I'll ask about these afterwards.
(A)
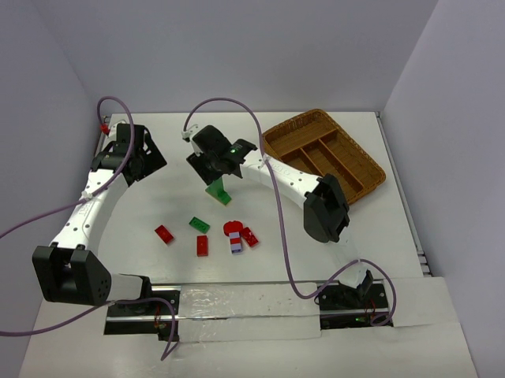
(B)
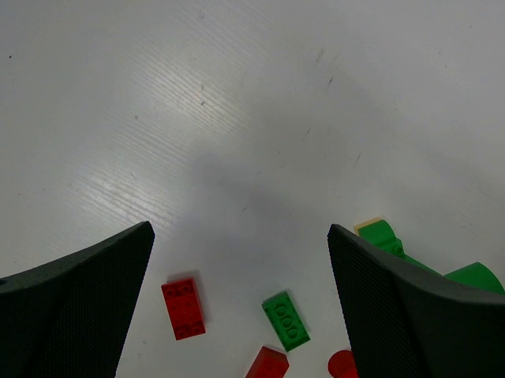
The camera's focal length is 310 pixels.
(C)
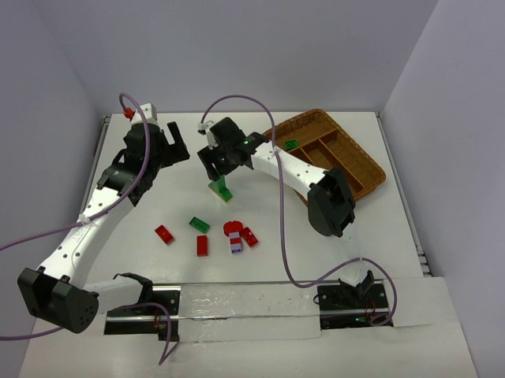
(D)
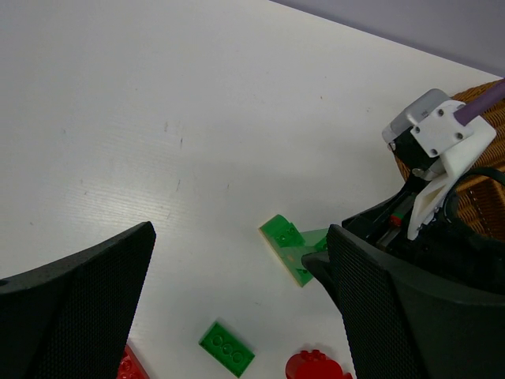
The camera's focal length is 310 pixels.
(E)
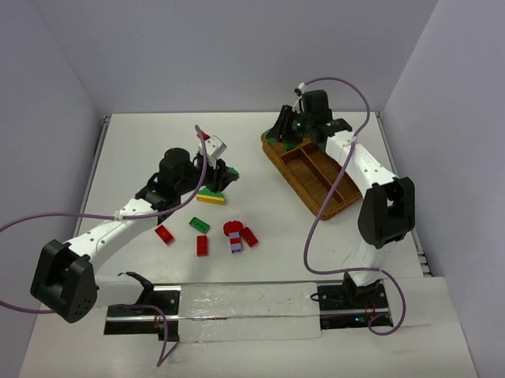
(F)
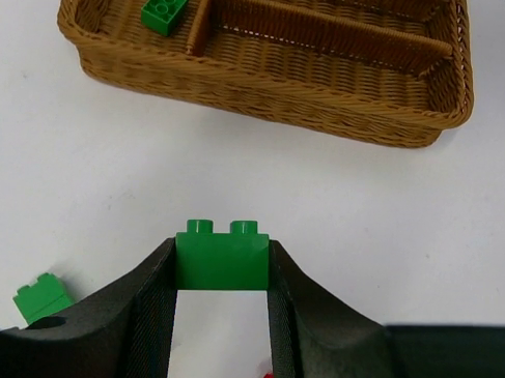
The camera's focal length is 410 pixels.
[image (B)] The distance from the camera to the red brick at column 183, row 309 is 12.3 in.
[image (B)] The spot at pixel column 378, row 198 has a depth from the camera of 13.5 in.
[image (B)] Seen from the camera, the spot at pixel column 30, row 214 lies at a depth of 11.6 in.
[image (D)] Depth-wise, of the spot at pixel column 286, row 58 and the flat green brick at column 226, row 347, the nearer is the flat green brick at column 226, row 347.
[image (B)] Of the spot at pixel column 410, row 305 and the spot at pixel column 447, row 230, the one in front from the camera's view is the spot at pixel column 410, row 305.
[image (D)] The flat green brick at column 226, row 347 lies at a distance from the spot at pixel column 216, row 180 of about 8.1 in.
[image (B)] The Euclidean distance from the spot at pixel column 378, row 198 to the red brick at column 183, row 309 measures 9.5 in.
